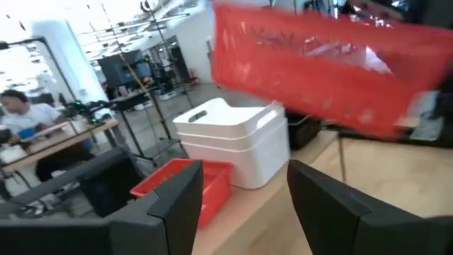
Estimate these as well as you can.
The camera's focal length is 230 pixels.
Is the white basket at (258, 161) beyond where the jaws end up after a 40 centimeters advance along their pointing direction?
No
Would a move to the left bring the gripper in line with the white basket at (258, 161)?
No
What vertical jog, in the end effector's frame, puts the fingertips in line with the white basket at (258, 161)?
Down 12.6 centimeters
